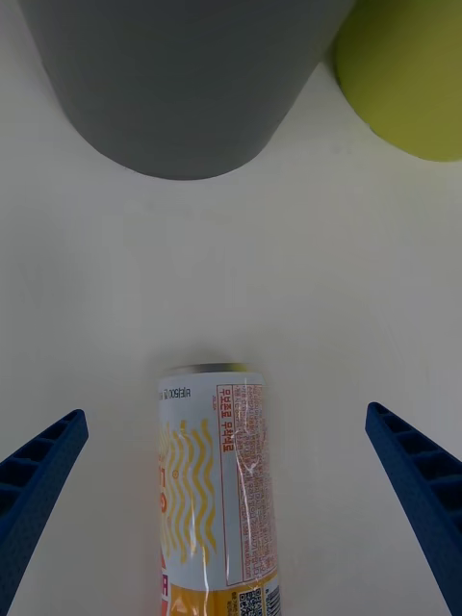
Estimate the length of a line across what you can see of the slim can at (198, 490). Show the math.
Actual size ≈ 4.9 cm
Endpoints: (159, 491), (270, 489)
Apparent size = sqrt((270 - 159)^2 + (491 - 489)^2) = 111 px
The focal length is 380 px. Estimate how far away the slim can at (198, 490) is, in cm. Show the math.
Depth = focal length * actual size / apparent size = 380 * 4.9 / 111 = 16.8 cm
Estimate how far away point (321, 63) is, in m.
0.308
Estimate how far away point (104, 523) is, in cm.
18.4
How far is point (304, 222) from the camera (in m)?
0.260
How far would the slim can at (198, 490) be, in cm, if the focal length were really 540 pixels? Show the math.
Depth = focal length * actual size / apparent size = 540 * 4.9 / 111 = 23.8 cm
